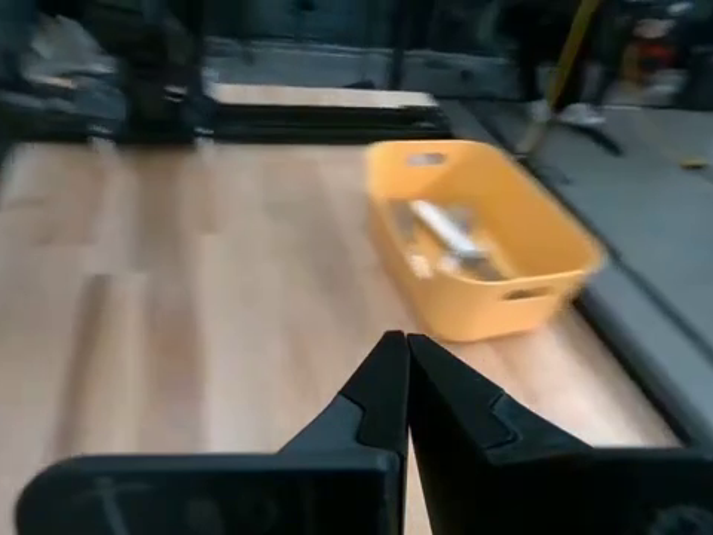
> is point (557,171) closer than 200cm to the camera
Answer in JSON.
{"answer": false}
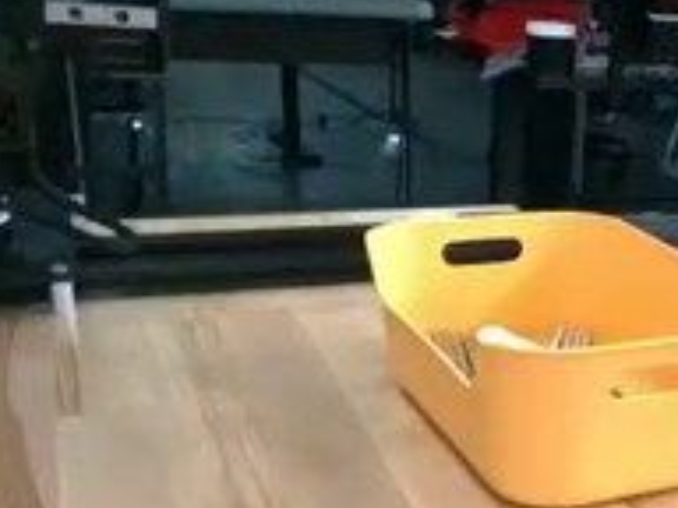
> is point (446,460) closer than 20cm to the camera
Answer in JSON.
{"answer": false}
